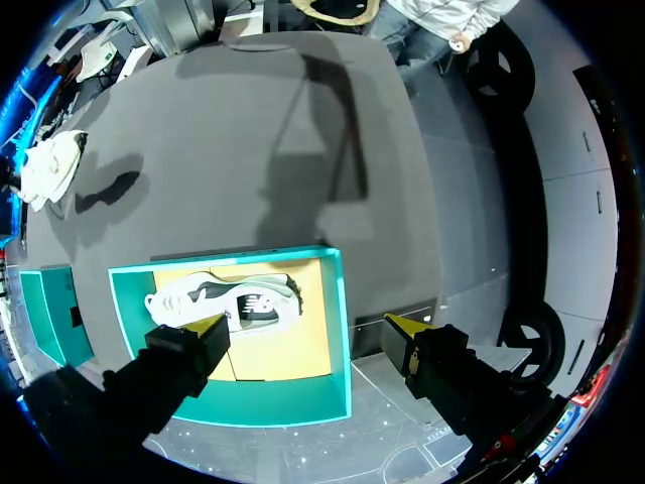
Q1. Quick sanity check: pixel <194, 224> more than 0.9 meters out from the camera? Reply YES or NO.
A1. NO

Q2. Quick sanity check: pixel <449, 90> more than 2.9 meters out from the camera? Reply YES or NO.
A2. NO

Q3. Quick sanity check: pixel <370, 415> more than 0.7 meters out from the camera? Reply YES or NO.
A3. NO

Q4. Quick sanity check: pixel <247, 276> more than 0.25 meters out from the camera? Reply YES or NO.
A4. YES

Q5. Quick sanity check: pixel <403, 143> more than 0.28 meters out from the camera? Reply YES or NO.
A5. YES

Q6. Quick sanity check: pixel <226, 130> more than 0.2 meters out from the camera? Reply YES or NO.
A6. YES

